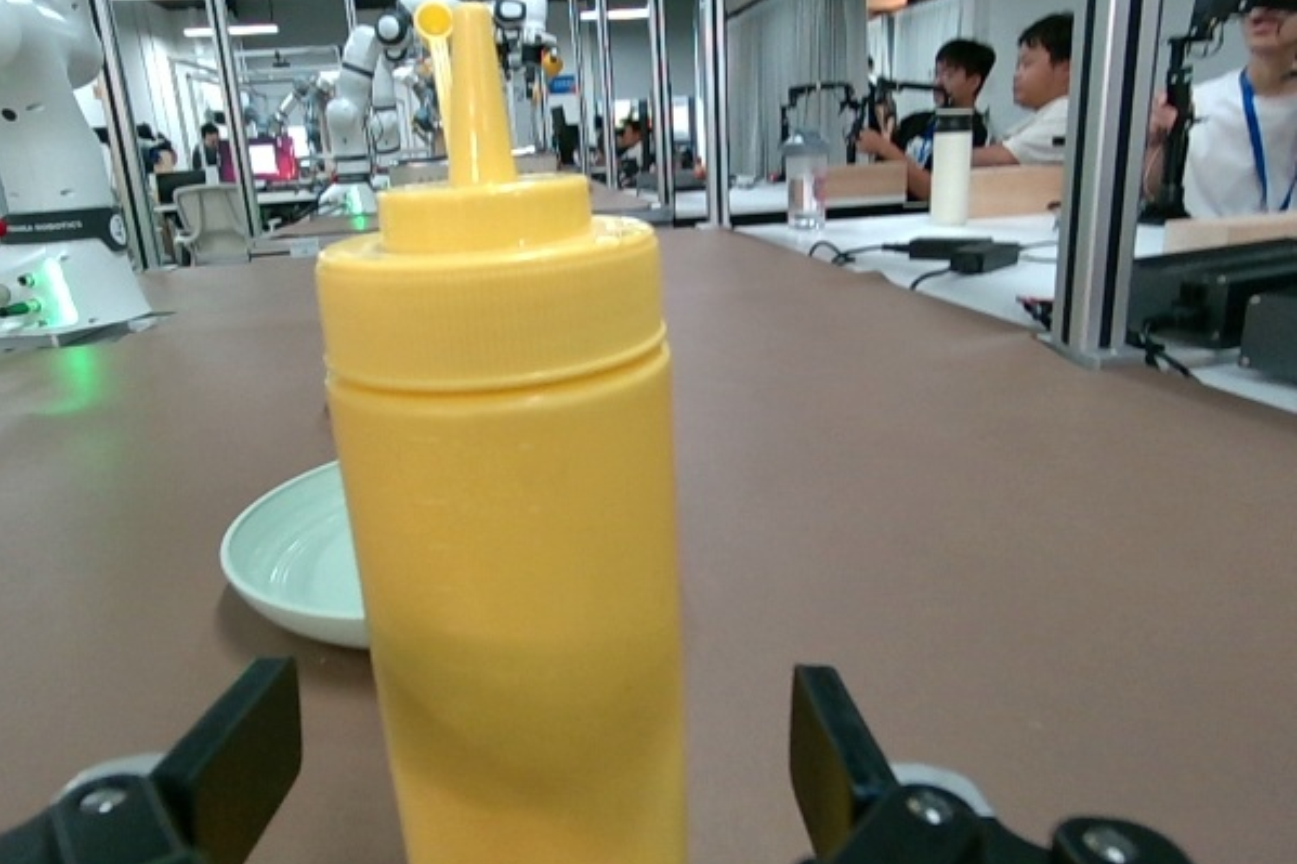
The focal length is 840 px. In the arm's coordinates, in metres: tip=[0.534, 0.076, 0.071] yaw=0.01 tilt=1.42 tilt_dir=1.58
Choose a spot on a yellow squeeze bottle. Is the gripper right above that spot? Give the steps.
Yellow squeeze bottle: pixel (501, 362)
Where the gripper would land: (554, 683)
Error right in the picture ≈ -0.001 m
Error up in the picture ≈ -0.019 m (measured in the arm's xy plane; from this camera angle, the point appears above the landing spot)
Picture right, in the arm's axes = (cos(yaw), sin(yaw)) = (cos(0.01), sin(0.01)) = (1.000, 0.010)
Picture up, in the arm's axes = (-sin(yaw), cos(yaw)) = (-0.010, 1.000)
Move = error right × picture right + error up × picture up = -0.001 × (1.000, 0.010) + (-0.019) × (-0.010, 1.000) = (-0.001, -0.019) m
Target = tip + move = (0.534, 0.076) + (-0.001, -0.019) = (0.533, 0.057) m
Distance to move = √((-0.001)² + (-0.019)²) = 0.019 m
Lined up (within 0.02 m)? 0.019 < 0.02, so yes
